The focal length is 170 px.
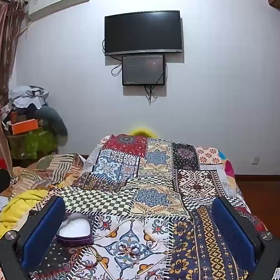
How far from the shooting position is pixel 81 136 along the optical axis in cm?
187.1

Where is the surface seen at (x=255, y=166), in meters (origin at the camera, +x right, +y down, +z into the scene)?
(1.275, 0.268, 1.602)

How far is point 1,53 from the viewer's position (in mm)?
1434

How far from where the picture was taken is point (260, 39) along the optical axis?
1.225 metres

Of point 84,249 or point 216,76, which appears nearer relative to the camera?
point 84,249

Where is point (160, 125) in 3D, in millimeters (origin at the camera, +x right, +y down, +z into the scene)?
(199, -139, 1689)

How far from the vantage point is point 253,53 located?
1.291m

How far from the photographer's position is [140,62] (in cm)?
147.9

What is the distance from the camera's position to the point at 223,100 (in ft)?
4.904

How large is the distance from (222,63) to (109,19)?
115.6 centimetres

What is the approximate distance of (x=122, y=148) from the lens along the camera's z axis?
0.944 meters

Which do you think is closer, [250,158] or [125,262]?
[125,262]

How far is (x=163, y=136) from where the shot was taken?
5.620 ft

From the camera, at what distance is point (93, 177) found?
74.2 cm

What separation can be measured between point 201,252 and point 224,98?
4.973 feet

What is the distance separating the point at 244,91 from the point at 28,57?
8.226 feet

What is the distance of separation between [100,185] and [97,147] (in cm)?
29.7

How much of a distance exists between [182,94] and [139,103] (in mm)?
418

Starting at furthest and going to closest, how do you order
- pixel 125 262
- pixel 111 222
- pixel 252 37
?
1. pixel 252 37
2. pixel 111 222
3. pixel 125 262

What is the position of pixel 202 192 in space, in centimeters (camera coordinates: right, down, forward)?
(26.5, 22.1, 68.1)

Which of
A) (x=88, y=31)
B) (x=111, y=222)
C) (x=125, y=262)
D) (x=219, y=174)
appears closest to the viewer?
(x=125, y=262)

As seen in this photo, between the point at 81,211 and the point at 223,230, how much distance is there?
1.512 feet

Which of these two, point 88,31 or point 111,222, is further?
point 88,31
